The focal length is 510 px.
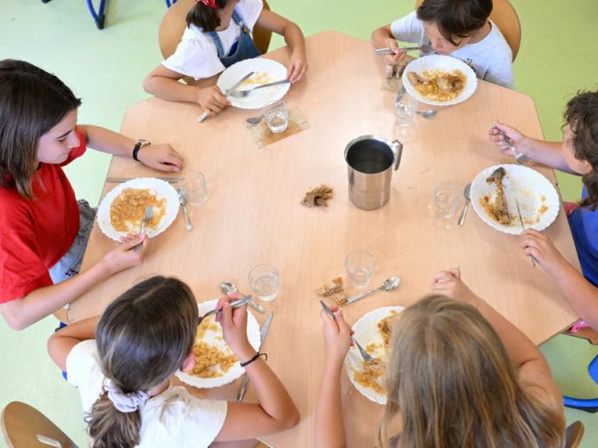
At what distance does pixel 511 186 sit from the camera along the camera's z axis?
1500 mm

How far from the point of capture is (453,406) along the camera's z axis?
93cm

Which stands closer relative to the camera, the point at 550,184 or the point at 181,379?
the point at 181,379

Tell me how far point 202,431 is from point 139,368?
209mm

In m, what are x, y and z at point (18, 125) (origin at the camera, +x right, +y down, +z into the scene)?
(-0.73, -0.26, 1.40)

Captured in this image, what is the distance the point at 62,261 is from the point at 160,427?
86 centimetres

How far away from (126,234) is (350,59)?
3.36 feet

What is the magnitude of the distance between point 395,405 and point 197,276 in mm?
649

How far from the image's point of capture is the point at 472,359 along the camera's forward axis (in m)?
0.92

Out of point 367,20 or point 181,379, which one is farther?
point 367,20

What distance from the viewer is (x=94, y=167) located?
2848mm

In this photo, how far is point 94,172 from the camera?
112 inches

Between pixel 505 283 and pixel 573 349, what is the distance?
1.02m

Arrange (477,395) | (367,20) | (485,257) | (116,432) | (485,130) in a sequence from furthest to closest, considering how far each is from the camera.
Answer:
1. (367,20)
2. (485,130)
3. (485,257)
4. (116,432)
5. (477,395)

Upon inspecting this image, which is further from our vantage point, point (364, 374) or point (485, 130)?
point (485, 130)

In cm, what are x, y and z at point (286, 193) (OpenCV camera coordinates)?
(-4, -9, 155)

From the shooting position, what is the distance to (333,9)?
347 cm

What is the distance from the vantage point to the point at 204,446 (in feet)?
3.80

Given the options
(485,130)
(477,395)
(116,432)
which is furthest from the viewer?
(485,130)

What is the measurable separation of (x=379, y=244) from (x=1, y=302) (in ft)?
3.34

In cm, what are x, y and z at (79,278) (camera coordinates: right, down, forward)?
(-57, 14, 140)

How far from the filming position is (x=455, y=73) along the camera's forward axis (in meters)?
1.81

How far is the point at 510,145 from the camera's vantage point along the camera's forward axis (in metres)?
1.56
